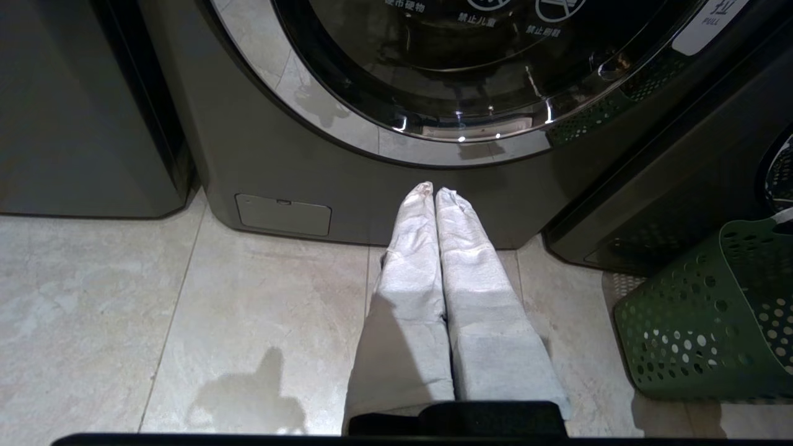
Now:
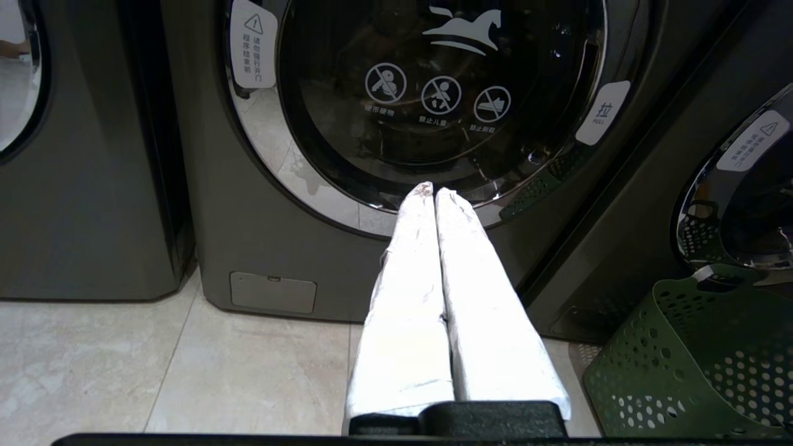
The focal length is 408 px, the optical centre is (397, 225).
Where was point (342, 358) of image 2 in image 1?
[360, 283]
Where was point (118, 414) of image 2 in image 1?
[135, 335]
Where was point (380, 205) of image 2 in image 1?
[402, 127]
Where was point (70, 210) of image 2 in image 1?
[42, 126]
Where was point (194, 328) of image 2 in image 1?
[204, 248]
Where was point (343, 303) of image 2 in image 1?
[361, 226]
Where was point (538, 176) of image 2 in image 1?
[607, 95]
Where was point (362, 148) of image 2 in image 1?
[383, 52]
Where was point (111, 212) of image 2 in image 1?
[89, 128]
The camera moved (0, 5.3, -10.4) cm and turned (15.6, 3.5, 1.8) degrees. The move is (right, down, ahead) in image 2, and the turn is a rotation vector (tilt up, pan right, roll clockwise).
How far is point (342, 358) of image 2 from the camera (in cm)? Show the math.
Match in image 1: (360, 283)
Lens distortion: small
Without the rotation = (360, 283) rotated by (-15.6, -3.5, -1.8) degrees = (334, 407)
Parallax in y = 407 - 358 = 49 px
Pixels from centre = 407 - 225 = 182 px
Depth = (focal length · move down - pixels from centre · move ahead) / parallax = (408 · 5.3 - 182 · (-10.4)) / 49 = (2162.4 - (-1892.8)) / 49 = 4055.2 / 49 = 82.8 cm
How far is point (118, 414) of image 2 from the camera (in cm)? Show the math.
Match in image 1: (135, 335)
Lens distortion: small
Without the rotation = (135, 335) rotated by (-15.6, -3.5, -1.8) degrees = (67, 487)
Parallax in y = 487 - 414 = 73 px
Pixels from centre = 487 - 225 = 262 px
Depth = (focal length · move down - pixels from centre · move ahead) / parallax = (408 · 5.3 - 262 · (-10.4)) / 73 = (2162.4 - (-2724.8)) / 73 = 4887.2 / 73 = 66.9 cm
